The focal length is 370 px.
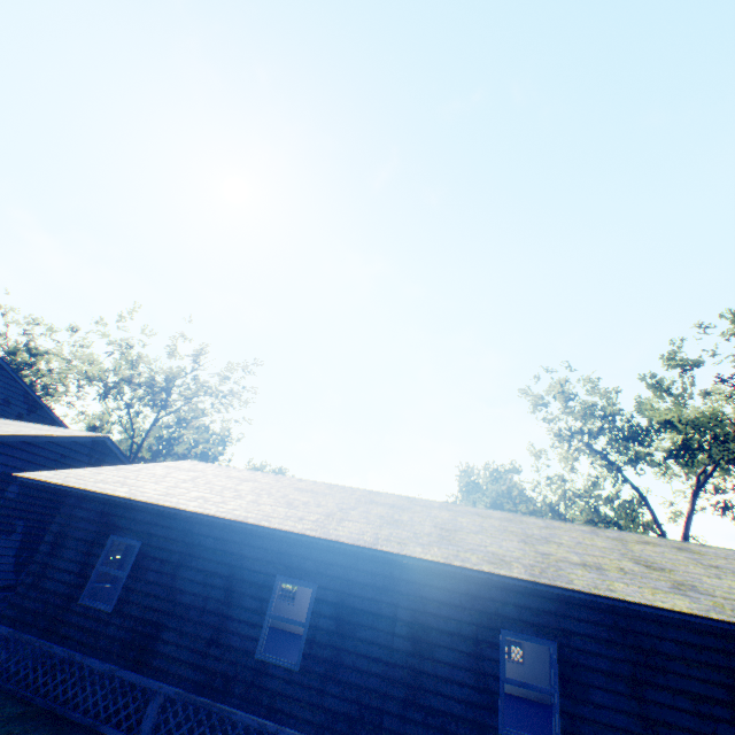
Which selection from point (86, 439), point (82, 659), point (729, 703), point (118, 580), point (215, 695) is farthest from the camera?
point (86, 439)

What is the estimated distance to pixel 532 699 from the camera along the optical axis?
13930 mm

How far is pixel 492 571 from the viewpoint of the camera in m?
6.83

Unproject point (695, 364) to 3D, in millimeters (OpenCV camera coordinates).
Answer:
(19656, -172, 22031)

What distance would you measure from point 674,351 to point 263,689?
29460 millimetres

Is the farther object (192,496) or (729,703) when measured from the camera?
(192,496)

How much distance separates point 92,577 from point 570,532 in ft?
43.6

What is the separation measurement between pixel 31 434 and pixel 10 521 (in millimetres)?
3069

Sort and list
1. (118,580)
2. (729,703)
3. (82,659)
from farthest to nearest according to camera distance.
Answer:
(118,580) → (82,659) → (729,703)

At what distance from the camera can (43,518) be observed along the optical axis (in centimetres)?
1330

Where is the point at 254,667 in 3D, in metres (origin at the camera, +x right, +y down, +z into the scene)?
(-2.42, 6.43, 7.87)

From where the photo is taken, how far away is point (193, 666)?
8.09 meters

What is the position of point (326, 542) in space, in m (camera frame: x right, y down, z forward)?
(-0.86, 3.67, 7.71)

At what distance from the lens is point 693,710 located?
20.9ft

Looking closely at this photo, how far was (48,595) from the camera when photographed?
949 cm

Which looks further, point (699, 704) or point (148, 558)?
point (148, 558)

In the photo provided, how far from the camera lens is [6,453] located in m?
12.1

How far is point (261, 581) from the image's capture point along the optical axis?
343 inches

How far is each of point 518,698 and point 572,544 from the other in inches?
345

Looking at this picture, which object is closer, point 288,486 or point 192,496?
point 192,496

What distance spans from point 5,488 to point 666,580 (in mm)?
18648

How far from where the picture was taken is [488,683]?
7035mm

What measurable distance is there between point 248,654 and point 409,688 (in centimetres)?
351
